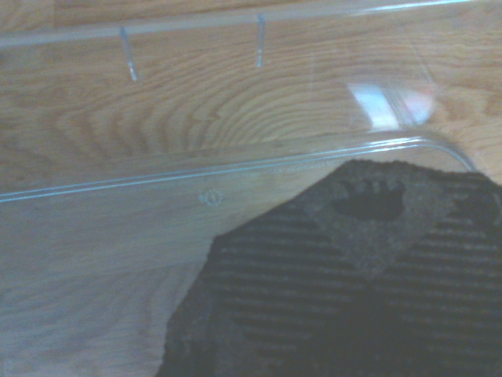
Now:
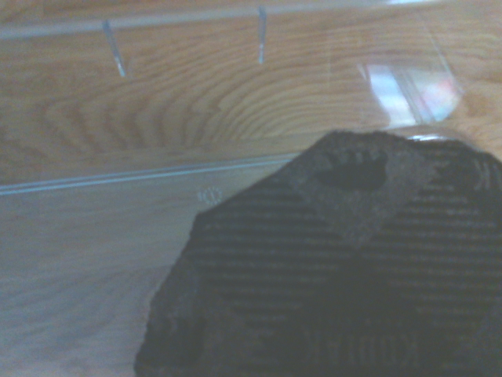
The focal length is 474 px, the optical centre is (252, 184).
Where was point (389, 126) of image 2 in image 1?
[375, 130]
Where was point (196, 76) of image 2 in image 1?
[196, 86]
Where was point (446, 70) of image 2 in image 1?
[427, 77]
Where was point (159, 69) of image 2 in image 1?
[161, 80]
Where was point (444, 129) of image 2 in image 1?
[427, 133]
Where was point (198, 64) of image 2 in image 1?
[197, 75]
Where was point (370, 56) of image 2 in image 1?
[357, 66]
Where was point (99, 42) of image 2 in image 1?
[104, 55]
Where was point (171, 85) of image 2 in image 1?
[173, 95]
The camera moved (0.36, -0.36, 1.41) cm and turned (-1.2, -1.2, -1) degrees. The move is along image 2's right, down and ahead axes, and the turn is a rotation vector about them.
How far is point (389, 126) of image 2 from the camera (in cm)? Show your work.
In image 1: (375, 130)
Lens distortion: small
With the camera's turn undone = (375, 130) rotated by (1.2, 1.2, 1) degrees = (387, 122)
Disparity in y = 122 - 126 = -4 px, too small to triangulate
Estimated depth ≈ 20.0 cm
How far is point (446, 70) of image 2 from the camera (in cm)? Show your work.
In image 1: (427, 77)
Lens distortion: small
With the camera's turn undone = (427, 77) rotated by (1.2, 1.2, 1) degrees = (441, 69)
Disparity in x = 441 - 446 = -5 px, too small to triangulate
Estimated depth ≈ 21.1 cm
